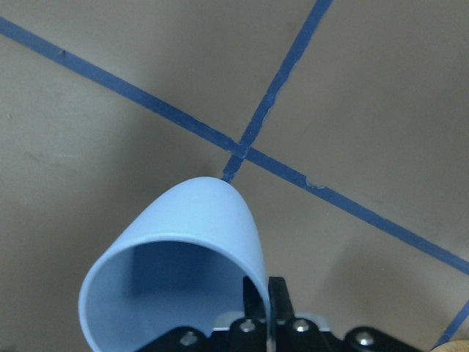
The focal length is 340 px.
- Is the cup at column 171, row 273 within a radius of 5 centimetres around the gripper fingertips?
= No
